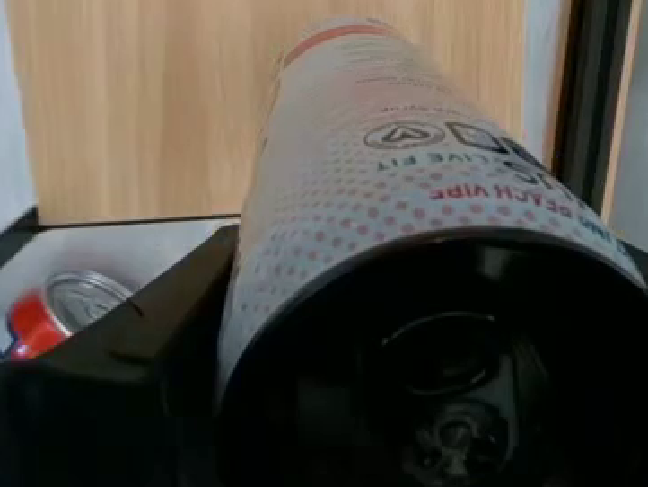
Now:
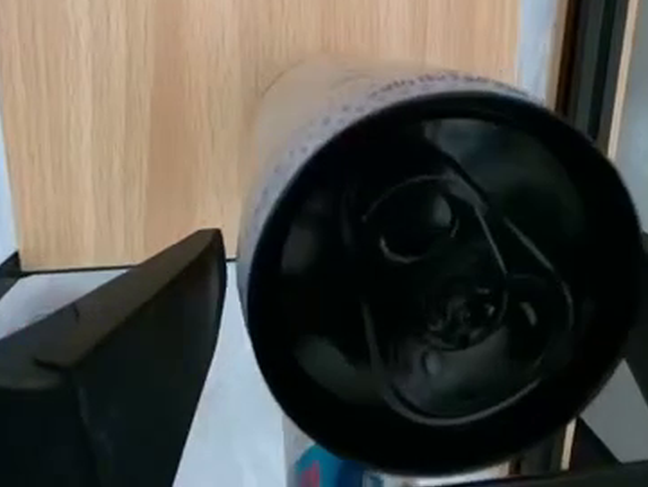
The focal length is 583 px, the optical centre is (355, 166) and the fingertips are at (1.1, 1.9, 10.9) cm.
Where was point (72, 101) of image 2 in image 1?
[86, 61]
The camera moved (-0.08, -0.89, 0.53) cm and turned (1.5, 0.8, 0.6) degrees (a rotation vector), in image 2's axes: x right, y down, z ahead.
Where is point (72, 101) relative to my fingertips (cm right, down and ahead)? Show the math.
Match in image 1: (86, 61)
Lens distortion: small
Corrected for the turn = (86, 61) rotated by (-1.5, -0.8, -0.6) degrees = (76, 79)
Shift in y = 79 - 101 = -22 px
Pixels from centre = 79 - 166 = -87 px
Depth = (focal length * move down - pixels from centre * move ahead) / shift = (583 * (-0.89) - (-87) * 0.53) / (-22) = (-518.87 - (-46.11)) / (-22) = -472.76 / (-22) = 21.5 cm
Right of the camera = (x - centre x) * depth / focal length = (72 - 355) * 21.5 / 583 = -10.4 cm
Down from the camera = (y - centre y) * depth / focal length = (101 - 166) * 21.5 / 583 = -2.4 cm
From the fingertips = (right, down, depth) - fingertips = (-10.4, -2.4, 21.5) - (1.1, 1.9, 10.9) = (-11.5, -4.3, 10.6) cm
Between the fingers? no
